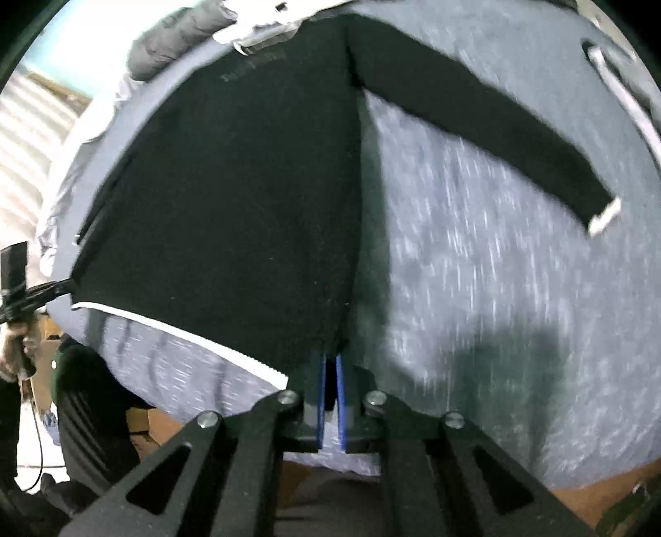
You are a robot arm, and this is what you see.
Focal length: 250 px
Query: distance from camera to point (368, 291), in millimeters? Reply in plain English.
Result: Roughly 150 mm.
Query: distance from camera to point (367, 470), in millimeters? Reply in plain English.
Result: Roughly 115 mm.
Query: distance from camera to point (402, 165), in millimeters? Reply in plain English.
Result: Roughly 171 mm.
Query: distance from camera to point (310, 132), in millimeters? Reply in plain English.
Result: Roughly 186 mm.
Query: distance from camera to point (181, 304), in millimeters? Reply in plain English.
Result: Roughly 178 mm.
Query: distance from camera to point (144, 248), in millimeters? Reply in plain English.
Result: Roughly 222 mm.
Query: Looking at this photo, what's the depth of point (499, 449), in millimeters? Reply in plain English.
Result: Depth: 48 mm.
